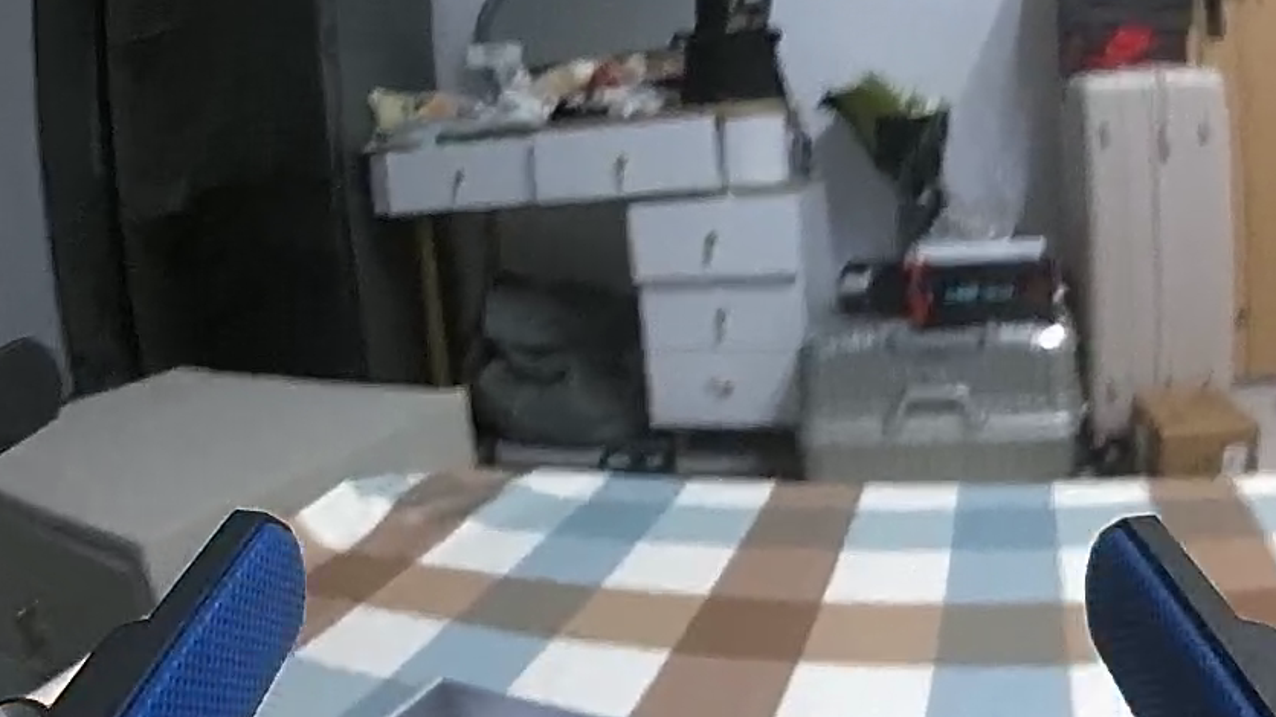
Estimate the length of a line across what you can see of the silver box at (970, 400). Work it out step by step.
Real span ~ 46.6 cm
Edge pixels: (803, 400), (1081, 400)
Apparent span = 1081 - 803 = 278 px
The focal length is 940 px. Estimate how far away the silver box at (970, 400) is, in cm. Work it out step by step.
Distance = focal length * real span / apparent span = 940 * 46.6 / 278 = 157.6 cm
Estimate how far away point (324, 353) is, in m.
2.115
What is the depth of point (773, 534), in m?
0.565
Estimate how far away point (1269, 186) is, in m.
1.936
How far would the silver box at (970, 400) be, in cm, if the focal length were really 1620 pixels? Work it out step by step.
Distance = focal length * real span / apparent span = 1620 * 46.6 / 278 = 271.6 cm
